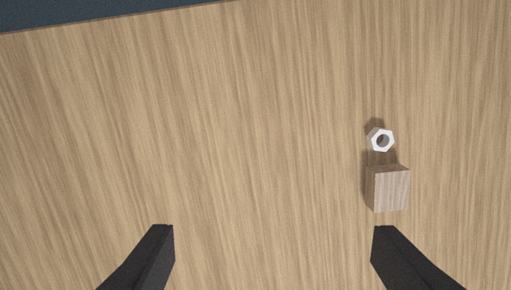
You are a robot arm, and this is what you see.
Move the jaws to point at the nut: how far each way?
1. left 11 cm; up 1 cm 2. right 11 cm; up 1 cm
2.
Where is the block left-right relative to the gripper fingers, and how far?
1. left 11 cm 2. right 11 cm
2.
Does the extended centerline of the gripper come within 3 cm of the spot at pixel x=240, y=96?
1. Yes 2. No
2.
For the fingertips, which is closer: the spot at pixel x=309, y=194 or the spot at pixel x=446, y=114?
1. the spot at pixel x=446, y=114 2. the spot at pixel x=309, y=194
2.
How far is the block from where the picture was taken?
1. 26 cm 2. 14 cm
1.
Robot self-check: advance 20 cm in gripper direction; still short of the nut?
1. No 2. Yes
1.
